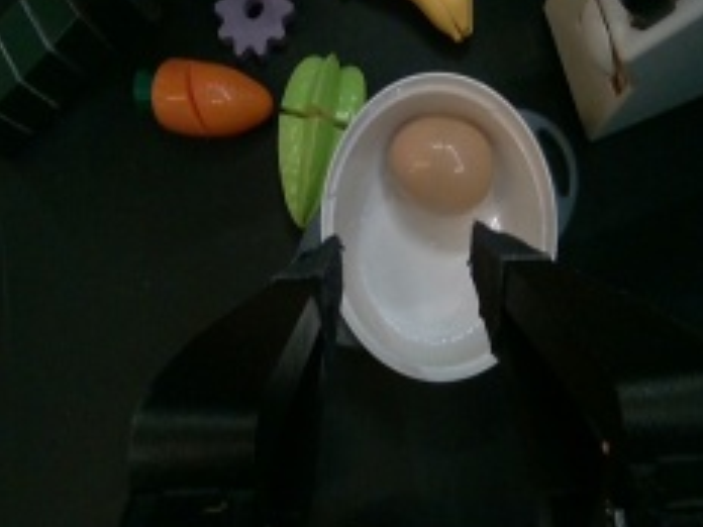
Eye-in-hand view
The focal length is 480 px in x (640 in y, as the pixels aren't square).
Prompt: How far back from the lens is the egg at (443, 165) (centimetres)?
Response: 25.1

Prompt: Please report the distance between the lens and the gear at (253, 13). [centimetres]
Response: 30.3

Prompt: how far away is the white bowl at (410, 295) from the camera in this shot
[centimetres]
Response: 26.8

